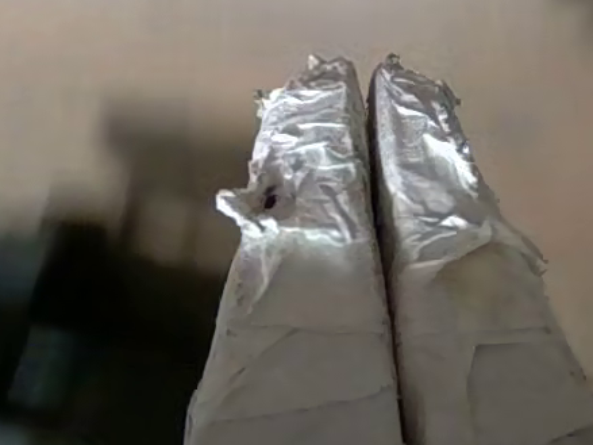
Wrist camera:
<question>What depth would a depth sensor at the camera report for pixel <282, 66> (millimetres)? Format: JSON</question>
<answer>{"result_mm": 568}</answer>
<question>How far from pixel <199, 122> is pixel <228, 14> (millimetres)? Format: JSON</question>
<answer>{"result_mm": 82}</answer>
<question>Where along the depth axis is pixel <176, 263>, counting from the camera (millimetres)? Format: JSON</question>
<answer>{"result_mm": 663}</answer>
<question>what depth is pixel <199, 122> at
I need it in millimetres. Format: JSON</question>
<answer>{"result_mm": 602}</answer>
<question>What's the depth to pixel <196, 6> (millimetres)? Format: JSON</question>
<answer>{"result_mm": 562}</answer>
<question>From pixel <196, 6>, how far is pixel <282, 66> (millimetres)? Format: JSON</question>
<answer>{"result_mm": 70}</answer>
